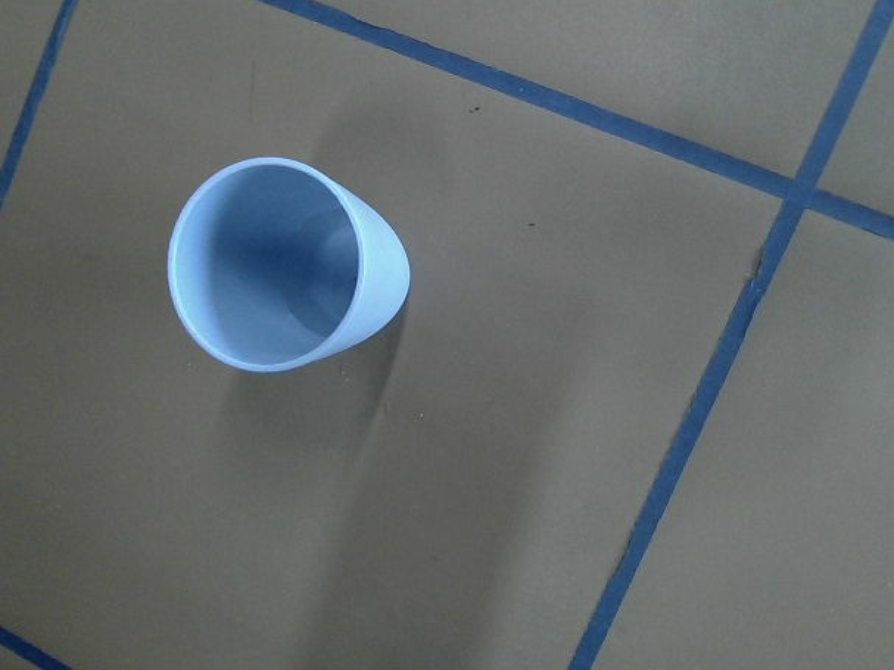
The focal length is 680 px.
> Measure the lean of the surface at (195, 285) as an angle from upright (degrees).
3°
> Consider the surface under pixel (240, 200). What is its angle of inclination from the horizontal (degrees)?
86°
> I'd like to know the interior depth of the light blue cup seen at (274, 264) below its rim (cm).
9.7 centimetres
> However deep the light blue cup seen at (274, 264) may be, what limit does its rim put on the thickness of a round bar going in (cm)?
7.4 centimetres
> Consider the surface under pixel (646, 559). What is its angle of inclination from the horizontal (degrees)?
0°
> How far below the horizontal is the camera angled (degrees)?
78°
